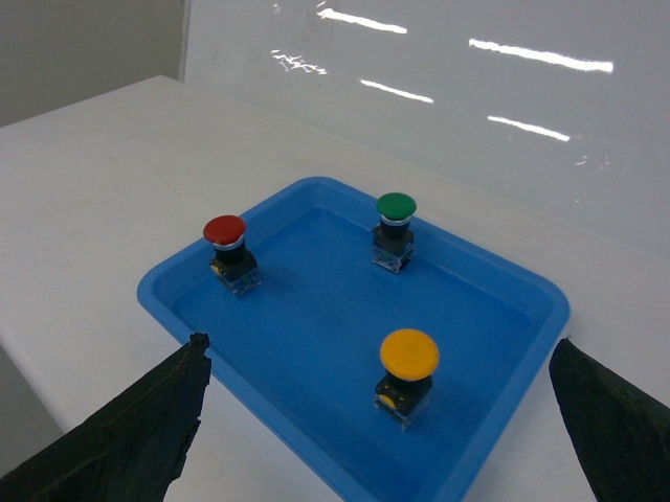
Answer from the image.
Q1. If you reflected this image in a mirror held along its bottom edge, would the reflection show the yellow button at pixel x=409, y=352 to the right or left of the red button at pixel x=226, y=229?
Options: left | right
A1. right

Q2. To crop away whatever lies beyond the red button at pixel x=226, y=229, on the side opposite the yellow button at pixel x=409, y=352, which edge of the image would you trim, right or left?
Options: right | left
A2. left

